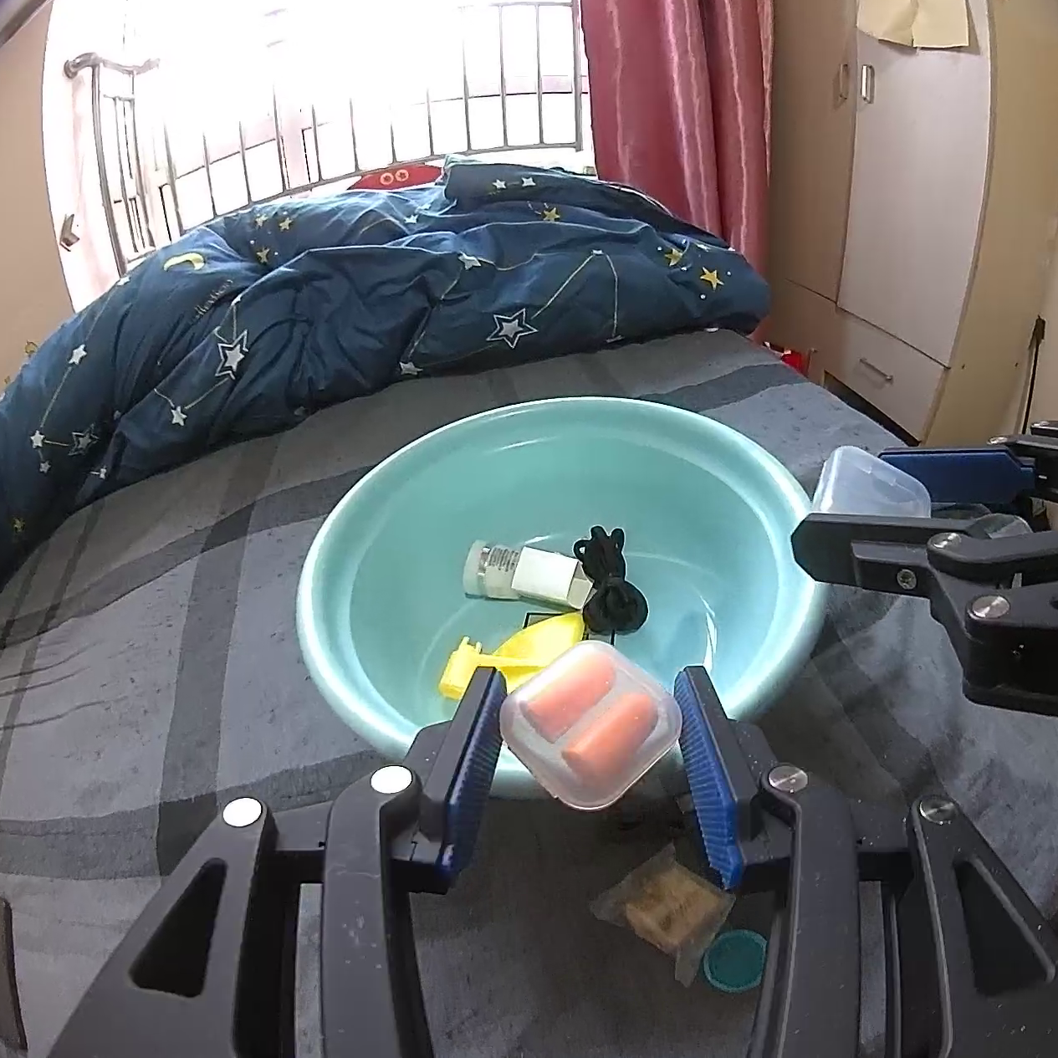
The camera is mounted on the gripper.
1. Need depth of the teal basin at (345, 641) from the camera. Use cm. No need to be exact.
Approximately 23 cm.
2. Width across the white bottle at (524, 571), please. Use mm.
Approximately 35 mm.
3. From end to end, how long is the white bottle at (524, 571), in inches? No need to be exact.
Approximately 3 in.
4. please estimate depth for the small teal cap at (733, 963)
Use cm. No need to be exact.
Approximately 17 cm.
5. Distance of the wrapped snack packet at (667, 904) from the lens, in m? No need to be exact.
Approximately 0.18 m.
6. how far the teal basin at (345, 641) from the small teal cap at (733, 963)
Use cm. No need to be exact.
Approximately 24 cm.
